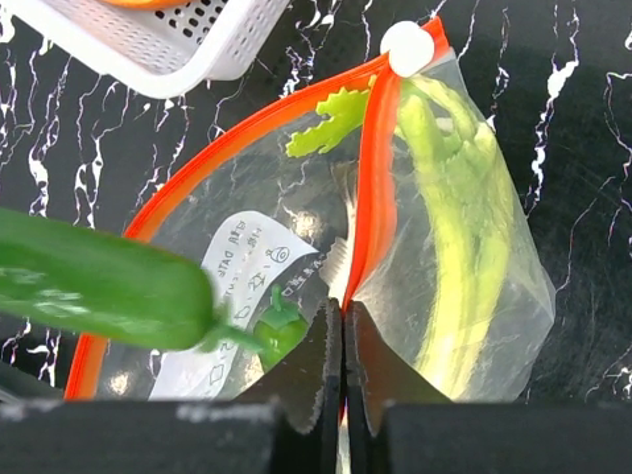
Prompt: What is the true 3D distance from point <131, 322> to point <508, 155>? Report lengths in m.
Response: about 0.284 metres

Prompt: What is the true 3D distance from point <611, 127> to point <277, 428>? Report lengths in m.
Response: about 0.366 metres

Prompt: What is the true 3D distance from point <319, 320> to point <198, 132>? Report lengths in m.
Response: about 0.334 metres

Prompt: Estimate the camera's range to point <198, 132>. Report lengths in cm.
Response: about 42.7 centimetres

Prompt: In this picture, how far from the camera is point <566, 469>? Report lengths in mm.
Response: about 30 millimetres

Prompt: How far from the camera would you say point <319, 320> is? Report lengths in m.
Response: about 0.125 metres

